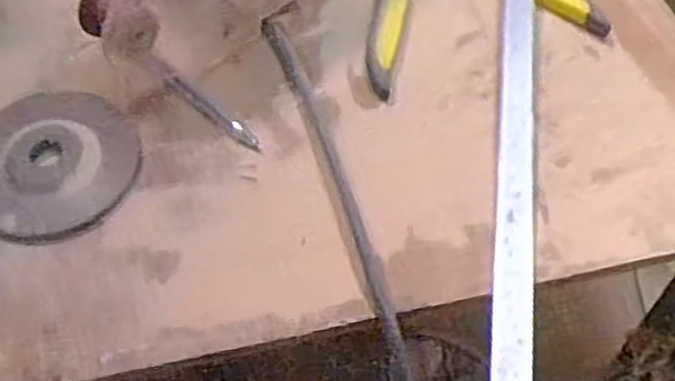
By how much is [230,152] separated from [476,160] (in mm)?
124

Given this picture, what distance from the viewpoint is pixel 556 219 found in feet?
1.271

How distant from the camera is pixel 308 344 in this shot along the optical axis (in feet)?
1.550

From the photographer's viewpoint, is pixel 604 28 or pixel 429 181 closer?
pixel 429 181

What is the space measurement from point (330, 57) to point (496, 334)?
0.174 m

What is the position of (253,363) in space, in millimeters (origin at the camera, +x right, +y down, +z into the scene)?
(-43, 89, 422)

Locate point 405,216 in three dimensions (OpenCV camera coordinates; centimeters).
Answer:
(3.3, 1.2, 39.0)

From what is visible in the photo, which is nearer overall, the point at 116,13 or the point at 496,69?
the point at 116,13

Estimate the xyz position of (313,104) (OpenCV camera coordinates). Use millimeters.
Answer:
(-12, -44, 420)

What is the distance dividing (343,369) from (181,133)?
0.182 meters

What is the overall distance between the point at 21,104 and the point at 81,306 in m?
0.120

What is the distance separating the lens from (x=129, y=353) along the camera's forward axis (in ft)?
1.173

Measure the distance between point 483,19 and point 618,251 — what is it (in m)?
0.151

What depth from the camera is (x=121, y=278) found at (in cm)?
37.6

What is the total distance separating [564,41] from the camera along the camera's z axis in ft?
1.455

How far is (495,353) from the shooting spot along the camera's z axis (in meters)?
0.353

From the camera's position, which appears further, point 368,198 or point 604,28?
point 604,28

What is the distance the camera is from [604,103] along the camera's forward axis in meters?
0.425

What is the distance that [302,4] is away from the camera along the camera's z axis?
461 mm

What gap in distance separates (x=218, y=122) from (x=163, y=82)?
4.1cm

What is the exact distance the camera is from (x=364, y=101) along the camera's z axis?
0.424 m
